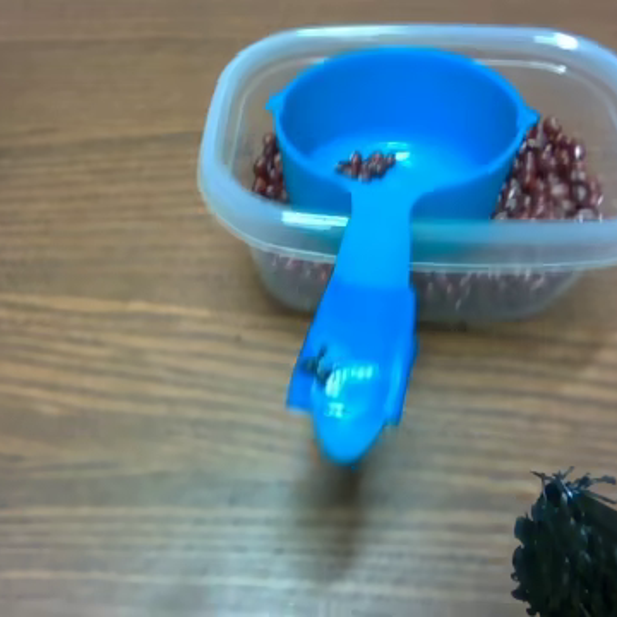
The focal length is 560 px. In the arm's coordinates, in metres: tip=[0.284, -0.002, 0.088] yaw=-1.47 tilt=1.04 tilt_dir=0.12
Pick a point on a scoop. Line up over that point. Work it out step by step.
Scoop: pixel (412, 101)
Where the gripper would land: (273, 596)
Gap right in the image: about 0.058 m
Gap up in the image: about 0.178 m
Image right, in the arm's axes = (cos(yaw), sin(yaw)) = (cos(-1.47), sin(-1.47)) = (0.101, -0.995)
Image up, in the arm's axes = (-sin(yaw), cos(yaw)) = (0.995, 0.101)
Move = gap right * image right + gap up * image up = 0.058 * (0.101, -0.995) + 0.178 * (0.995, 0.101) = (0.183, -0.040) m
New position = tip + move = (0.284, -0.002) + (0.183, -0.040) = (0.467, -0.042) m
Distance to move = sqrt(0.183^2 + (-0.040)^2) = 0.187 m
Already lined up (within 0.02 m)? 0.187 >= 0.02, so no
